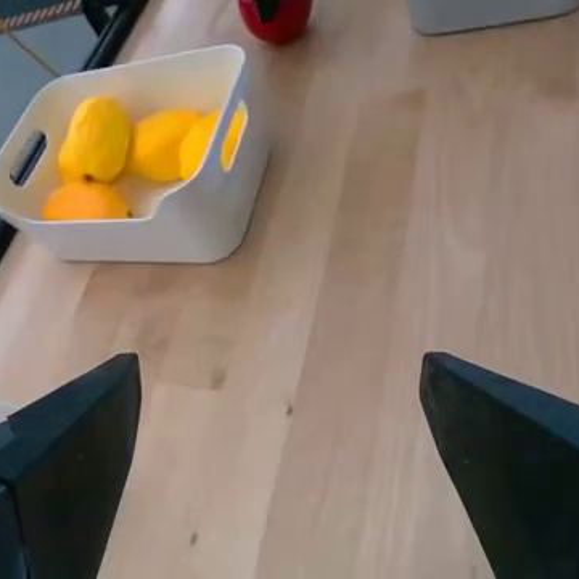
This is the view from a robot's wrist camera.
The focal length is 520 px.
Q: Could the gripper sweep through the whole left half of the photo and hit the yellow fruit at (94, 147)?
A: yes
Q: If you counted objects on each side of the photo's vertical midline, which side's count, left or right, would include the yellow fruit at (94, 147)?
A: left
